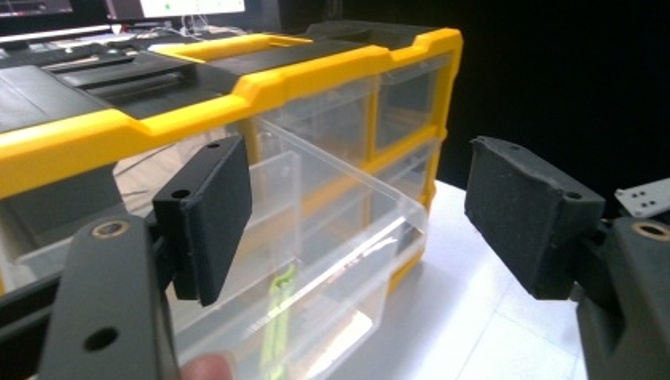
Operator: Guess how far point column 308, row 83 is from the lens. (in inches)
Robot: 8.5in.
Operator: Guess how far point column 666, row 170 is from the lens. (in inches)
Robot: 19.4in.
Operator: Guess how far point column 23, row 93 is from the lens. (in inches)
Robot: 6.7in.
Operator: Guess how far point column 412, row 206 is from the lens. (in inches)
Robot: 5.0in.
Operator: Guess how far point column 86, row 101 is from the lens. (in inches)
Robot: 6.2in.
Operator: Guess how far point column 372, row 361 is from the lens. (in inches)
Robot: 15.0in.
